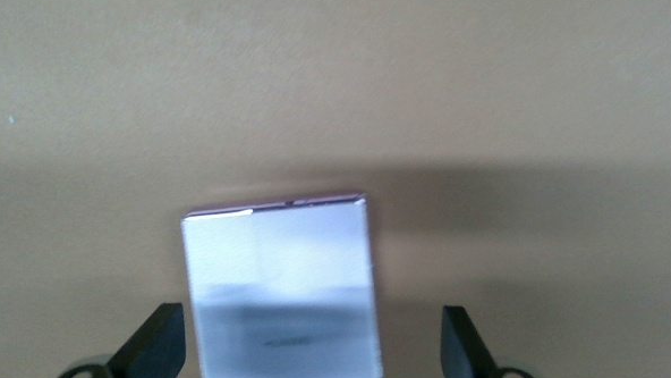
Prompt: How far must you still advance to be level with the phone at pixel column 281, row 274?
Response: About 0.9 centimeters.

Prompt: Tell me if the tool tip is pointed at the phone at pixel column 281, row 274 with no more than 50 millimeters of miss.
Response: Yes.

